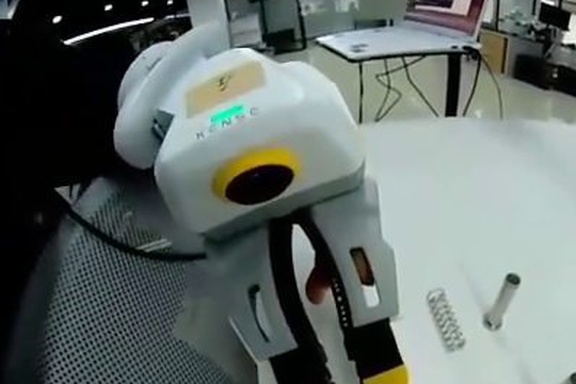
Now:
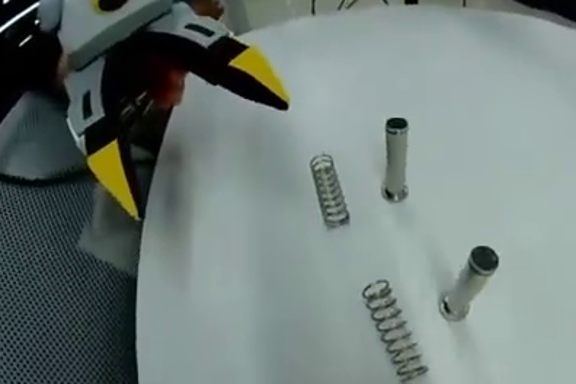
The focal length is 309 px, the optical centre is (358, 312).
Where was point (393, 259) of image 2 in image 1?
[498, 375]
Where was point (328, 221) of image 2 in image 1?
[447, 345]
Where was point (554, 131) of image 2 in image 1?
out of view
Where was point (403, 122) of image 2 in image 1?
[517, 279]
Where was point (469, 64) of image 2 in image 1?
[523, 189]
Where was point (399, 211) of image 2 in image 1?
[497, 336]
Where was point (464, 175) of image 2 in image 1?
[537, 303]
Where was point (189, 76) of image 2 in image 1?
hidden
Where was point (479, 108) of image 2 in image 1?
[539, 237]
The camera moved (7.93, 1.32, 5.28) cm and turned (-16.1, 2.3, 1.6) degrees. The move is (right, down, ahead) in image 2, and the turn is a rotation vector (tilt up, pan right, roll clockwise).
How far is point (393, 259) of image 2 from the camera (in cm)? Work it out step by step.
Match in image 1: (498, 375)
Lens distortion: too large to triangulate
Estimated depth: about 17.3 cm
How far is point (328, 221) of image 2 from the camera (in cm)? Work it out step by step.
Match in image 1: (447, 345)
Lens distortion: small
With the camera's turn undone = (447, 345) rotated by (16.1, -2.3, -1.6) degrees = (434, 255)
Disparity in x = 434 - 328 = 106 px
Pixels from centre = 434 - 358 = 76 px
Depth = (focal length * move right - pixels from centre * move ahead) / disparity = (309 * 7.93 - 76 * 5.28) / 106 = (2450.37 - 401.28) / 106 = 2049.09 / 106 = 19.3 cm
